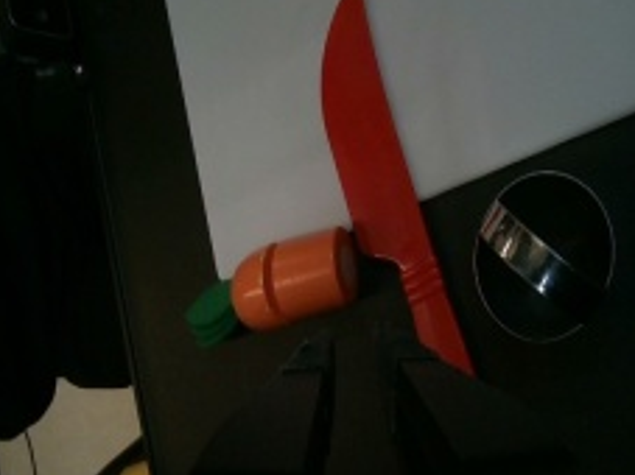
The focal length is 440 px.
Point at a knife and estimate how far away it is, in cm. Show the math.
Pixel: (376, 180)
Opposite edges: (344, 197), (408, 178)
Size in pixels = sqrt((408 - 344)^2 + (197 - 178)^2) = 67 px
Physical size: about 3.7 cm
Depth = focal length * physical size / size in pixels = 440 * 3.7 / 67 = 24.3 cm
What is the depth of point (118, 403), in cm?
140.6
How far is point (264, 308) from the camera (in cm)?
24.8
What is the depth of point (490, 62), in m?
0.213
